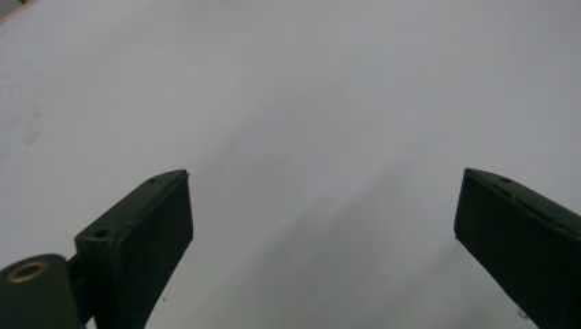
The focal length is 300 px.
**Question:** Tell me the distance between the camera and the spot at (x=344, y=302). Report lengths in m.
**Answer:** approximately 0.124 m

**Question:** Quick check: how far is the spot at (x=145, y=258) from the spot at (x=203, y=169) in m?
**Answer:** approximately 0.100 m

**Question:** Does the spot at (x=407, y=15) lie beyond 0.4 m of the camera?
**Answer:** no

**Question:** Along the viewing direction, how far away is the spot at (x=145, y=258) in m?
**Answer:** approximately 0.071 m

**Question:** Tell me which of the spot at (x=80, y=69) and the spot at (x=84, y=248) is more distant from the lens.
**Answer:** the spot at (x=80, y=69)

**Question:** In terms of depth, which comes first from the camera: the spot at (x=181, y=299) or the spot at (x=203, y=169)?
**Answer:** the spot at (x=181, y=299)

